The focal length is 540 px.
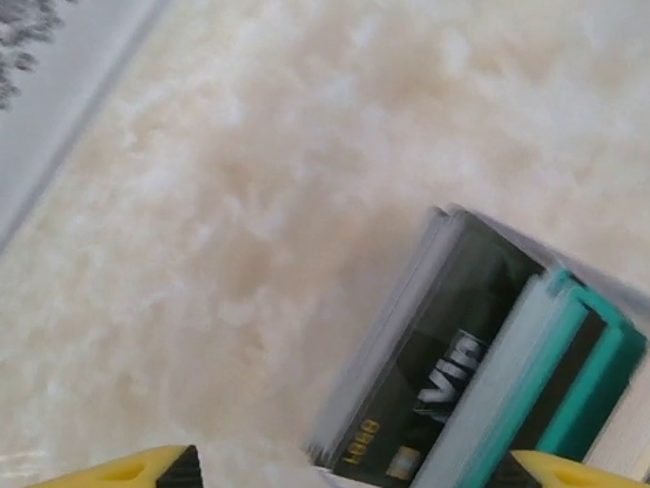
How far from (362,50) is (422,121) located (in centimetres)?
6.1

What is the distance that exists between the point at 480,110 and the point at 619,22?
6.6 centimetres

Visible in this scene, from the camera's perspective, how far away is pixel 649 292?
19.5 centimetres

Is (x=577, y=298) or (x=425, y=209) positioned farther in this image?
(x=425, y=209)

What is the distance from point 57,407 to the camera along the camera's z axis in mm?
354

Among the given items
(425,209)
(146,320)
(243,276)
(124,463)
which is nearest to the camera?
(124,463)

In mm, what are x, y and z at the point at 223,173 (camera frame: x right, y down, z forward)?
(-60, -41, 328)

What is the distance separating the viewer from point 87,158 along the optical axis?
40.6 centimetres

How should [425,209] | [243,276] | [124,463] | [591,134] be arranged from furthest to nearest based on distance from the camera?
1. [243,276]
2. [425,209]
3. [591,134]
4. [124,463]

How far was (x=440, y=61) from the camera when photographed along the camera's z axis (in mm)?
270

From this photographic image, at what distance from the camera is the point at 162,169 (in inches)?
14.07

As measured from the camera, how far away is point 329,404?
6.42 inches

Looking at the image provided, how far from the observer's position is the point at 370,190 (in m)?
0.271

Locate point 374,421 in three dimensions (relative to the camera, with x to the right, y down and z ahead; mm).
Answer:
(15, 54, 161)

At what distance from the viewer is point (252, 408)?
10.78 inches

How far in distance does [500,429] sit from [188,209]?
240 mm

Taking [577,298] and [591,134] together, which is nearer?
[577,298]

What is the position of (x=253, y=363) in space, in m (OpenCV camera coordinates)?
(-0.037, 0.062, 0.281)

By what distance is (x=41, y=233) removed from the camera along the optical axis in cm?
41.2

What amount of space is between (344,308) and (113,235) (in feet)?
0.616

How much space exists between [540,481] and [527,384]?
0.080 metres

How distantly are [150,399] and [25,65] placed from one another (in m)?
0.263
